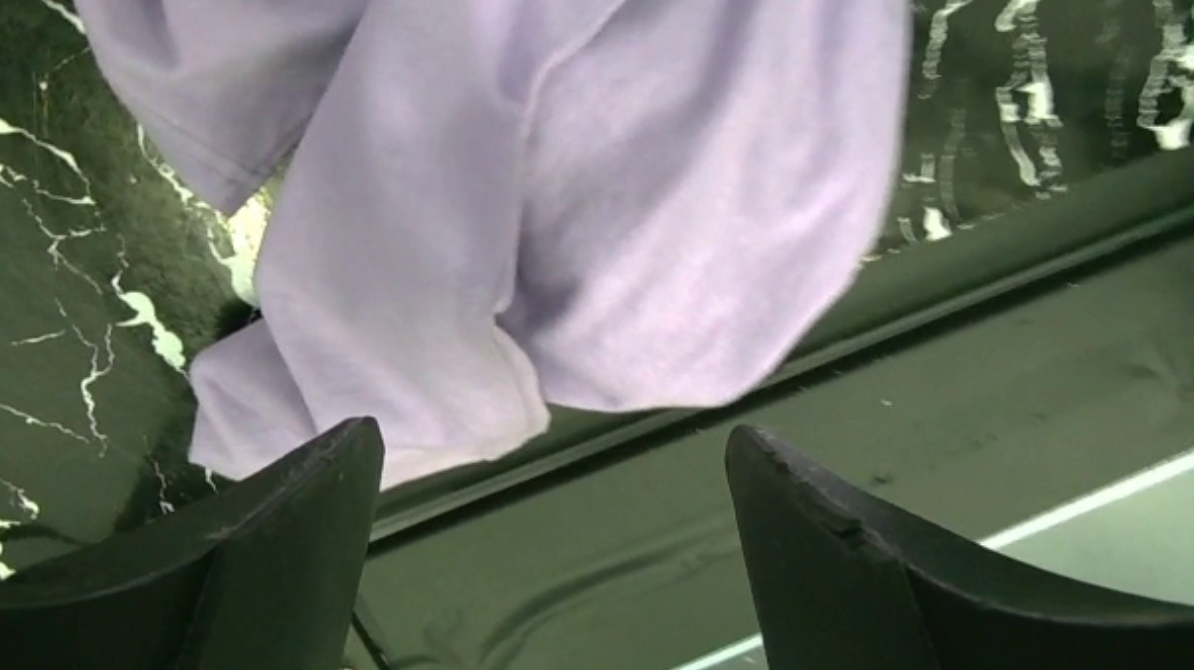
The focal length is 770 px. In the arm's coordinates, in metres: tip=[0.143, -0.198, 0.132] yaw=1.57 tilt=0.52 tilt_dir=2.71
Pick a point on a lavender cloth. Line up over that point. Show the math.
Lavender cloth: pixel (590, 101)
Going straight down, the gripper lands at: (505, 334)
Error right in the image ≈ 0.026 m
Error up in the image ≈ 0.057 m
Image right, in the arm's axes = (cos(yaw), sin(yaw)) = (cos(1.57), sin(1.57)) = (0.001, 1.000)
Image up, in the arm's axes = (-sin(yaw), cos(yaw)) = (-1.000, 0.001)
Move = error right × image right + error up × image up = 0.026 × (0.001, 1.000) + 0.057 × (-1.000, 0.001) = (-0.057, 0.026) m
Target = tip + move = (0.143, -0.198) + (-0.057, 0.026) = (0.086, -0.172) m
Length of the move = √((-0.057)² + 0.026²) = 0.063 m
Lined up already (within 0.02 m)? 0.063 ≥ 0.02, so no
